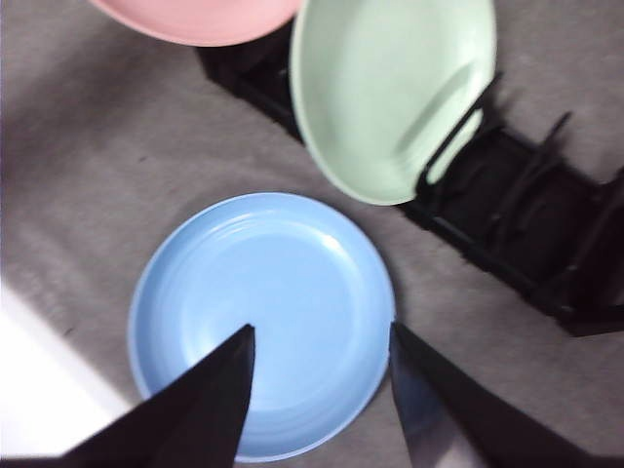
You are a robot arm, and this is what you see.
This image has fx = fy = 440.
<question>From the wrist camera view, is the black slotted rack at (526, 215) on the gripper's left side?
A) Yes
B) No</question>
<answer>B</answer>
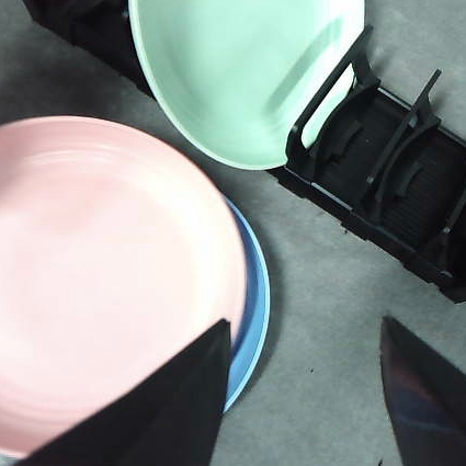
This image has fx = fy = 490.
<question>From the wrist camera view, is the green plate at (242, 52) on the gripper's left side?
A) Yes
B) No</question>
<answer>A</answer>
